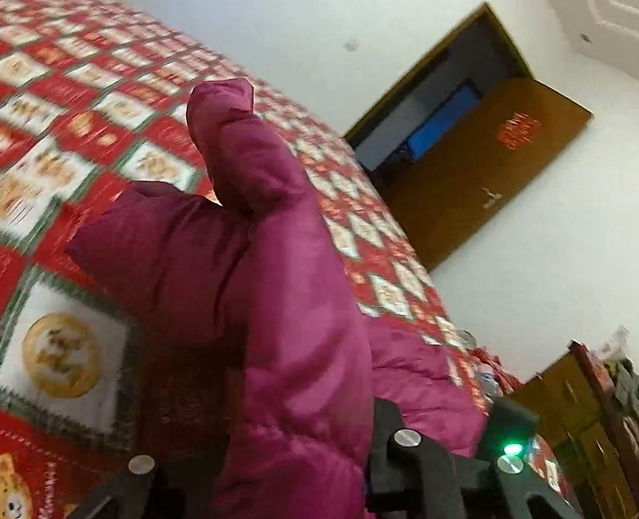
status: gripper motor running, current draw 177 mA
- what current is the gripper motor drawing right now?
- The gripper motor is drawing 177 mA.
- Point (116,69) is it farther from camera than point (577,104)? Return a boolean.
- false
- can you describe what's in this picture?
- A gripper holds a puffy magenta piece of fabric above a red patterned cover, with an open brown door and wooden drawers in the background of a white-walled room.
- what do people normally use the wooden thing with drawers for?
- It's normally used for storing clothes and other belongings.
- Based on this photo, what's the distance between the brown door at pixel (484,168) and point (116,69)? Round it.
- That's roughly 2.45 metres.
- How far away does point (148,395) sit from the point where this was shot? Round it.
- I'd estimate 0.18 metres.
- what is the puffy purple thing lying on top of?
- It's on a red, white and green patterned bedspread or cover.
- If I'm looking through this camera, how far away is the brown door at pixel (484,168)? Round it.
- Roughly 2.29 metres.
